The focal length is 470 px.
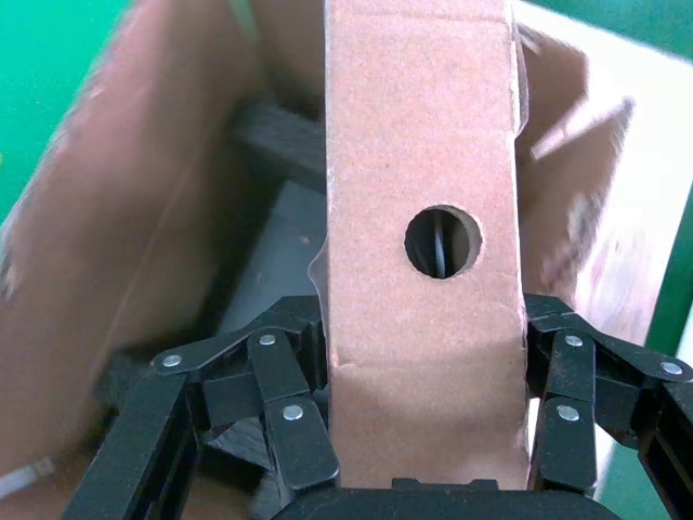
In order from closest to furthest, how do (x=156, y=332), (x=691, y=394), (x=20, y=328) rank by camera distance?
(x=691, y=394) < (x=20, y=328) < (x=156, y=332)

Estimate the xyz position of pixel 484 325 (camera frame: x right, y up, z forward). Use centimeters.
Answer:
(3.5, -1.7, 11.7)

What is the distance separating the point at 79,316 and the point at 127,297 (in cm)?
4.4

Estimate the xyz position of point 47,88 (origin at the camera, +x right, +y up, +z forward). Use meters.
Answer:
(-0.296, 0.171, 0.501)

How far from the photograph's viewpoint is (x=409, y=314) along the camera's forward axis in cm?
11.7

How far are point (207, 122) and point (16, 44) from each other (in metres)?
0.263

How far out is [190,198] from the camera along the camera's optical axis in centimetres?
42.0

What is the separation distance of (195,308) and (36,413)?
0.177 m

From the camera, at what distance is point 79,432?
0.412 m

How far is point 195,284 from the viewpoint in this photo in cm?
49.2

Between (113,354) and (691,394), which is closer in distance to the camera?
(691,394)

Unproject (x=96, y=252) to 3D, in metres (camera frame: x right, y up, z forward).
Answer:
(-0.173, 0.005, 0.347)

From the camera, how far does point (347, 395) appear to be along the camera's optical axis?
11.6 centimetres

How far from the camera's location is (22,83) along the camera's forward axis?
502mm

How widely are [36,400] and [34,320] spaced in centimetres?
7.0

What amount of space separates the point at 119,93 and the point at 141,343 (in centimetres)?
22.8

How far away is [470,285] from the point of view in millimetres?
118

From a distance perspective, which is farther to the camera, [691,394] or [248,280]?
[248,280]

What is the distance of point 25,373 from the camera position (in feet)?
1.093

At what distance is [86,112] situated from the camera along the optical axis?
11.64 inches

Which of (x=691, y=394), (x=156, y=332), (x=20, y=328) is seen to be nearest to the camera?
(x=691, y=394)
